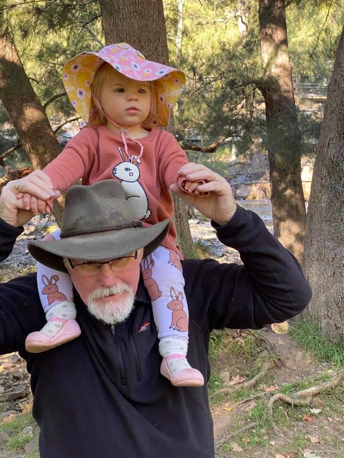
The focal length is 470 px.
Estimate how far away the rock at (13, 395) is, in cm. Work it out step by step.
Edge pixels: (0, 398), (26, 391)
Actual size ≈ 27.2 cm
Apparent size = √((26 - 0)² + (398 - 391)²) = 27 px
Distance = focal length · actual size / apparent size = 470 · 27.2 / 27 = 473.5 cm
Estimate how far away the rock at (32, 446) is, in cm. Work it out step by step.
Edge pixels: (35, 436), (35, 457)
Actual size ≈ 15.4 cm
Apparent size = 457 - 436 = 21 px
Distance = focal length · actual size / apparent size = 470 · 15.4 / 21 = 344.7 cm
